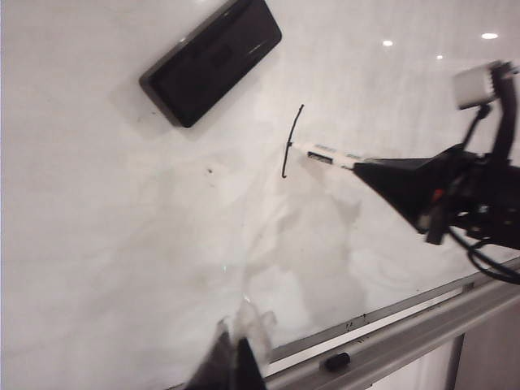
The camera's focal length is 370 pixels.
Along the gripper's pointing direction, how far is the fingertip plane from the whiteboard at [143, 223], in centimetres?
20.5 cm.
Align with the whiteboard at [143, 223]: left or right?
Left.
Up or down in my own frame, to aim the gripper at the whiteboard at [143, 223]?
Down.
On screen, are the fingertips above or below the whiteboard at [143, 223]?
Below.
